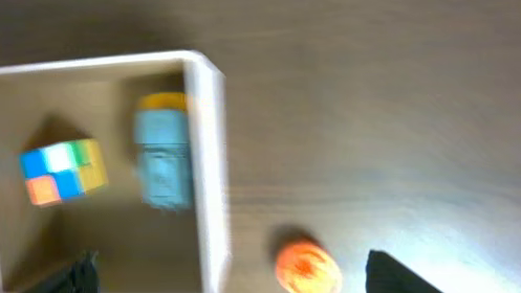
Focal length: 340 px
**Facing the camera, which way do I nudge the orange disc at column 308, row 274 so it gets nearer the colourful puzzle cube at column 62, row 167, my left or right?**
Right.

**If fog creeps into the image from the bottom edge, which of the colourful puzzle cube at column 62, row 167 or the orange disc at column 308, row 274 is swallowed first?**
The orange disc.

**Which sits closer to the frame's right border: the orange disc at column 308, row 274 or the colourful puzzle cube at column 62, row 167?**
The orange disc.

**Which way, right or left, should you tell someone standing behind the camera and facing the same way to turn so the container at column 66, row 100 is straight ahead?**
Left.

